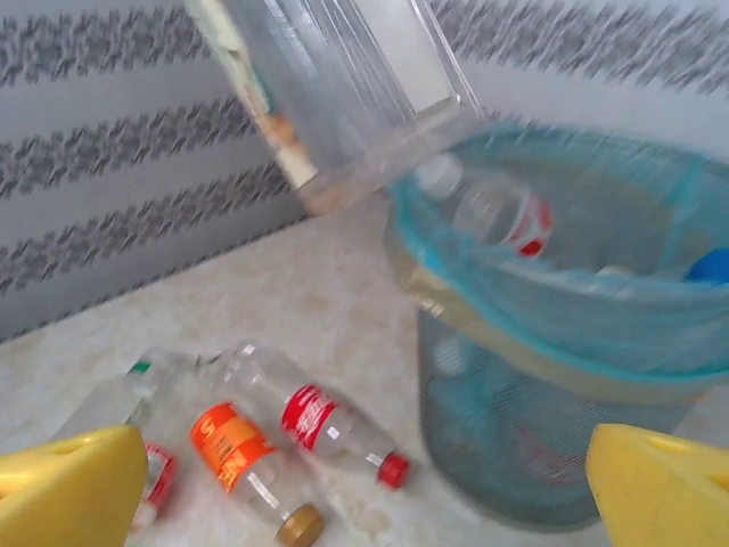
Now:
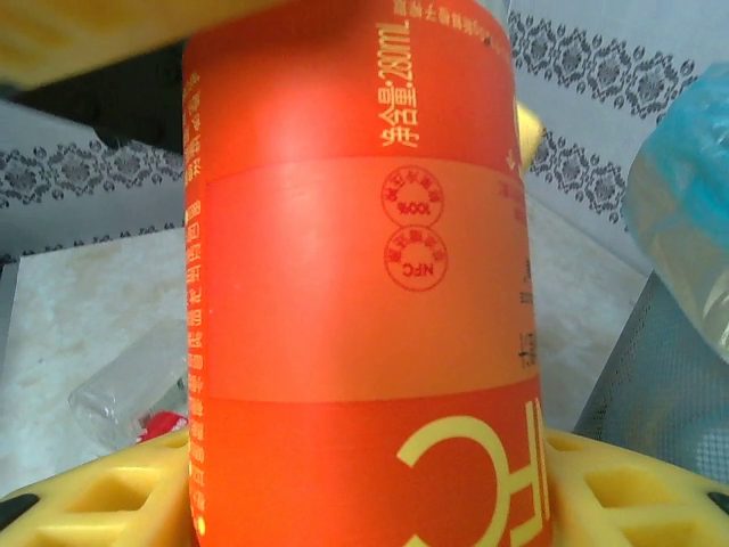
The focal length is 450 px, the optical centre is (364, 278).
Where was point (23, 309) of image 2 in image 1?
out of view
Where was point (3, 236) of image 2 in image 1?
out of view
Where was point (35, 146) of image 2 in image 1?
out of view
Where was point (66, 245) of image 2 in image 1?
out of view
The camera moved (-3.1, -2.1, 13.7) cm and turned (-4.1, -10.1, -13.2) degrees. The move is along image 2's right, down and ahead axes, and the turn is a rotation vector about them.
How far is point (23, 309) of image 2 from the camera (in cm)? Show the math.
Same point in image 1: out of view, so can't triangulate
Estimated depth ≈ 46.4 cm
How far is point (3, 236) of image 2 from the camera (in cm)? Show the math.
Same point in image 1: out of view, so can't triangulate
Estimated depth ≈ 56.2 cm
